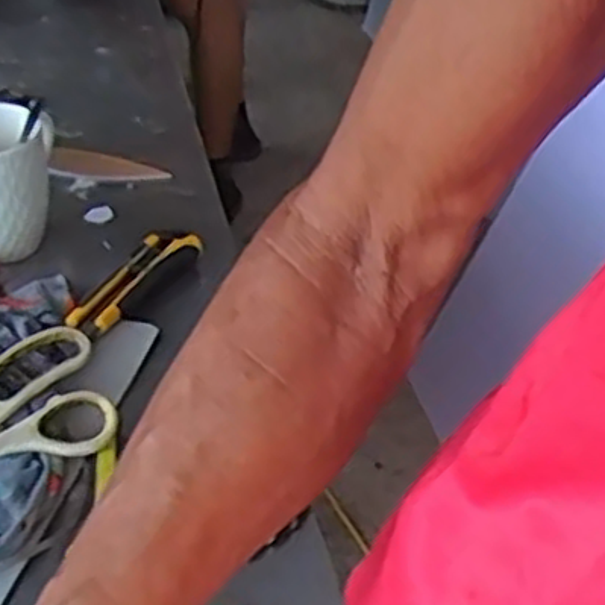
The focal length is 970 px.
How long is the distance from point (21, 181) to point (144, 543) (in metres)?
0.441

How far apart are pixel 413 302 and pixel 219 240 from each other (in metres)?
0.482

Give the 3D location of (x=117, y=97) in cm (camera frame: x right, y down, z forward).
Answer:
(-19.4, -21.5, 102.5)

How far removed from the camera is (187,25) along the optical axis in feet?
5.033

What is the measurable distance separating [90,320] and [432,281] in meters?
0.350

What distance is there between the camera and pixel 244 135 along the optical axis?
7.772 feet

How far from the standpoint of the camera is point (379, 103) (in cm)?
32.8

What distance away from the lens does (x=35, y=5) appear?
115.5 centimetres

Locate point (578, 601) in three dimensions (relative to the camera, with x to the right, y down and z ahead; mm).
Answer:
(69, 75, 243)

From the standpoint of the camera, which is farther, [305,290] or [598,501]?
[305,290]

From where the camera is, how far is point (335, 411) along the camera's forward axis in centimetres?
37.3

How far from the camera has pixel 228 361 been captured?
0.363 m

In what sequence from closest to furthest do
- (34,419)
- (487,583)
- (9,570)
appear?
(487,583)
(9,570)
(34,419)

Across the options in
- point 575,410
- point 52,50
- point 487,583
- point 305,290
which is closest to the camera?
point 575,410

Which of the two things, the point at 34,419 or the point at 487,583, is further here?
the point at 34,419

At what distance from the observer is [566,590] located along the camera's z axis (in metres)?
0.248

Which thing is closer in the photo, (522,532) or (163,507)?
(522,532)

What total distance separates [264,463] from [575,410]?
146mm

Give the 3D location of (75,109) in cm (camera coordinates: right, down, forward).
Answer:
(-23.0, -19.4, 98.7)

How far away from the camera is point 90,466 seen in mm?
589

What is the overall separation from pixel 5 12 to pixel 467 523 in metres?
1.009

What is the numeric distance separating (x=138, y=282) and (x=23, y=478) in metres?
0.201

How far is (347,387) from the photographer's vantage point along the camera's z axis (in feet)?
1.229
